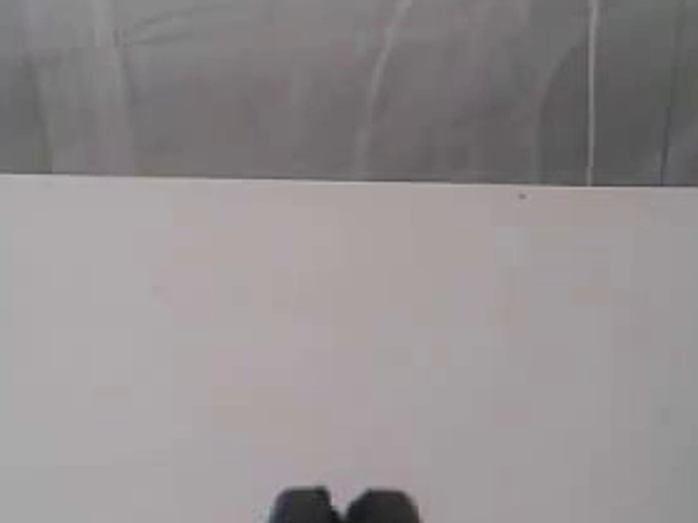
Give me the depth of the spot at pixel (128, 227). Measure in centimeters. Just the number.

68.8

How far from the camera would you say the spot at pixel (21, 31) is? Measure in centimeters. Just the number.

79.6

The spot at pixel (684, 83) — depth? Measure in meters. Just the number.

0.788

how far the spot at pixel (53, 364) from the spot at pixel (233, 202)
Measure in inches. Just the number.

8.1

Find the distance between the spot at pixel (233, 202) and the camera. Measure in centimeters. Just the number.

72.2

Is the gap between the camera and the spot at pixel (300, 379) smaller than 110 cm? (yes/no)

yes

